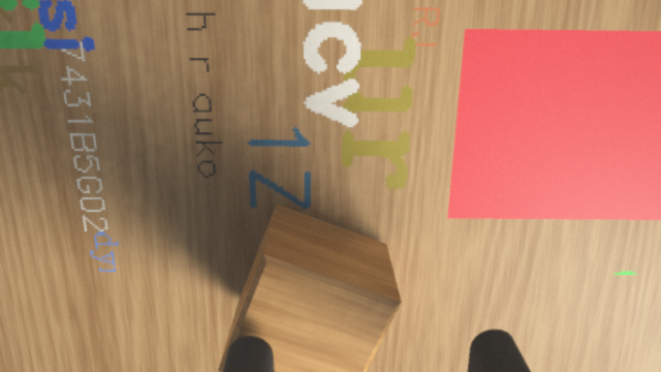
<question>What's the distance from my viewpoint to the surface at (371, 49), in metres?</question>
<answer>0.133 m</answer>
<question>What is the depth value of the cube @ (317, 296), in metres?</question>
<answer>0.118 m</answer>
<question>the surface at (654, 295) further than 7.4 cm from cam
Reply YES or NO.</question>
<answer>YES</answer>
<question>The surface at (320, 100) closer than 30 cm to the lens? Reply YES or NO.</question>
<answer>YES</answer>
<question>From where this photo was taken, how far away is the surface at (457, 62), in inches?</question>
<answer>5.3 in</answer>
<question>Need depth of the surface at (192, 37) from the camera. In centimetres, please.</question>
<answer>13.2 cm</answer>
